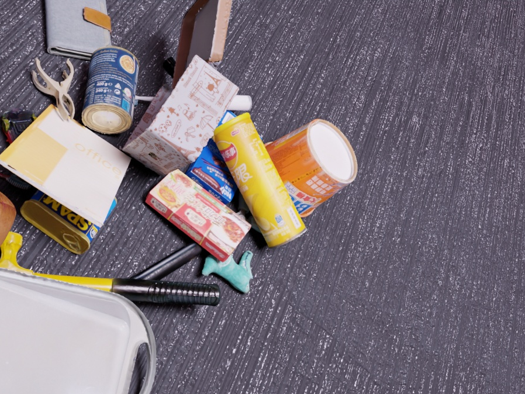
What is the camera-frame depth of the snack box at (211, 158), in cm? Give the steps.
Edges: (226, 110), (226, 204)
Physical size parallel to the image plane ≈ 15.8 cm
Apparent size = 204 − 110 = 94 px
Focal length ≈ 540 px
Distance = focal length × physical size ÷ apparent size = 540 × 15.8 ÷ 94 = 90.8 cm
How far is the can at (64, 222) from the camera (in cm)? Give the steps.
Edges: (22, 204), (90, 244)
Physical size parallel to the image plane ≈ 10.8 cm
Apparent size = √((90 − 22)² + (244 − 204)²) = 79 px
Distance = focal length × physical size ÷ apparent size = 540 × 10.8 ÷ 79 = 73.8 cm
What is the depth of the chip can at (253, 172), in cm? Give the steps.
Edges: (229, 121), (288, 242)
Physical size parallel to the image plane ≈ 21.7 cm
Apparent size = √((288 − 229)² + (242 − 121)²) = 135 px
Distance = focal length × physical size ÷ apparent size = 540 × 21.7 ÷ 135 = 86.8 cm
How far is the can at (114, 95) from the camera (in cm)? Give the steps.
Edges: (116, 46), (105, 134)
Physical size parallel to the image plane ≈ 13.3 cm
Apparent size = √((116 − 105)² + (134 − 46)²) = 89 px
Distance = focal length × physical size ÷ apparent size = 540 × 13.3 ÷ 89 = 80.7 cm
